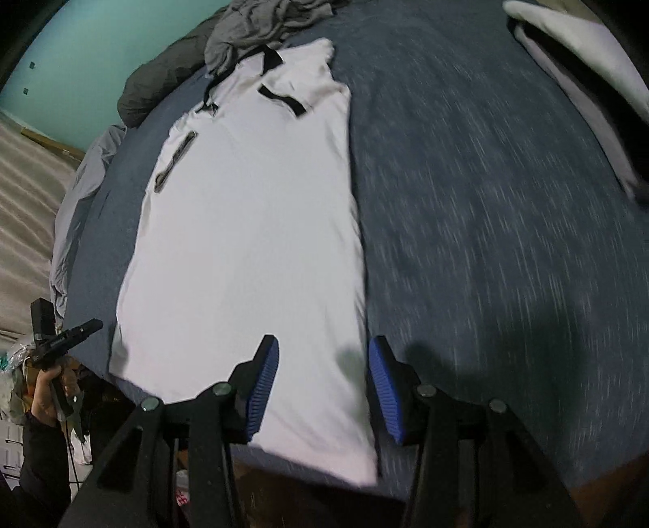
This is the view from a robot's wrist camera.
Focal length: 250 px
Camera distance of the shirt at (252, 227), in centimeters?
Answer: 25.9
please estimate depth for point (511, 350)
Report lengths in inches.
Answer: 5.2
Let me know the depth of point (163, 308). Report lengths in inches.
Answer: 11.9
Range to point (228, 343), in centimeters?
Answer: 23.3
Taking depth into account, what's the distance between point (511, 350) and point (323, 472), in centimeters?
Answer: 17.4
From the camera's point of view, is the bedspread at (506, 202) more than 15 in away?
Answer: No.
